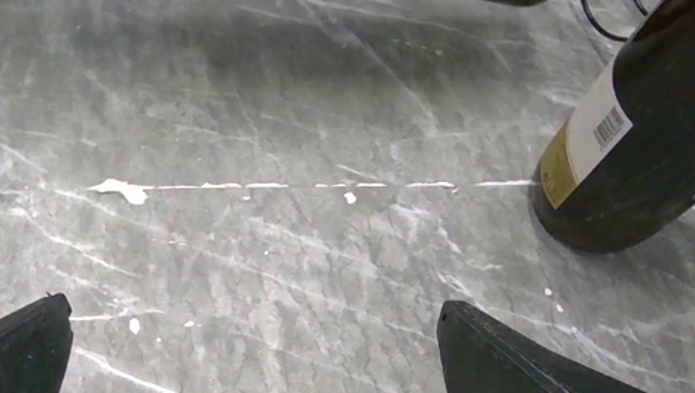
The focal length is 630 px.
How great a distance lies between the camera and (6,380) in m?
0.107

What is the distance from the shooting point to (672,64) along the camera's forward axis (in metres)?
0.270

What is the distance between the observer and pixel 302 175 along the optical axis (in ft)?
1.245

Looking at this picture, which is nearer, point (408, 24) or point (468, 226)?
point (468, 226)

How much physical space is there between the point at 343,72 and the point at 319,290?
0.499 ft

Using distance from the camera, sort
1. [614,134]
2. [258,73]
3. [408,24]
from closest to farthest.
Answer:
[614,134] → [258,73] → [408,24]

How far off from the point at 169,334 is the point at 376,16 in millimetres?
257

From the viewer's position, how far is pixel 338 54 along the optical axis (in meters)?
0.427

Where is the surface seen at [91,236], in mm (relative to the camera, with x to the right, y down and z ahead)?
(-146, 22, 344)

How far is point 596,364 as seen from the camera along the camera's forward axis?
34.6cm

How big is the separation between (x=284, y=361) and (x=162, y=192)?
0.123 meters

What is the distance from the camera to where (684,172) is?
298 millimetres

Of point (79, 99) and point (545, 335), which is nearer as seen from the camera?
point (545, 335)

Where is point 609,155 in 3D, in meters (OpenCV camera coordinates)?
(0.120, -0.019, 0.310)

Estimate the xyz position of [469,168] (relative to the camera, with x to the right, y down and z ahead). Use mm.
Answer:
(73, -17, 396)

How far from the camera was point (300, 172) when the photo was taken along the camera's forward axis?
0.380 meters

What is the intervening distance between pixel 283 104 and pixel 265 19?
0.071 meters

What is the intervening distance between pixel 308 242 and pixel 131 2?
8.47 inches

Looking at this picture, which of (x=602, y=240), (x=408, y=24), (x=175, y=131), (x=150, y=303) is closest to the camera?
(x=150, y=303)

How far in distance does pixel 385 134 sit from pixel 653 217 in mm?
154

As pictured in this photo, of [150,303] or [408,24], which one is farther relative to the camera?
[408,24]

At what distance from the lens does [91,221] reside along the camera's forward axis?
0.348 m

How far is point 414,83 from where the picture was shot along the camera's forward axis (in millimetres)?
422
